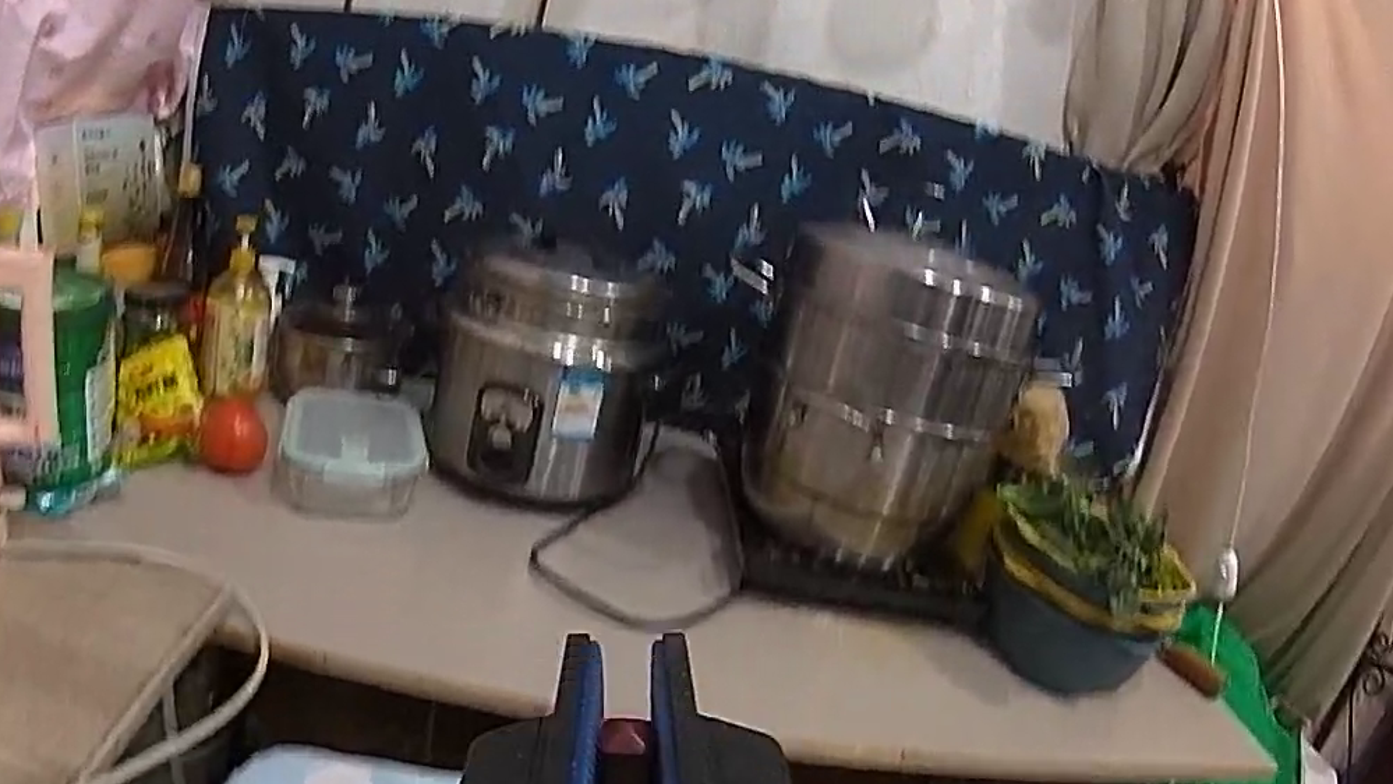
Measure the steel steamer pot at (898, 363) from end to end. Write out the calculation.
Real span ≈ 33.4 cm
Edge pixels: (863, 564), (901, 233)
Span in the image = √((901 - 863)² + (564 - 233)²) = 333 px
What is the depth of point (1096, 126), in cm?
109.8
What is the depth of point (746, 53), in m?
1.12
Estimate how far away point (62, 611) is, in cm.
52.4
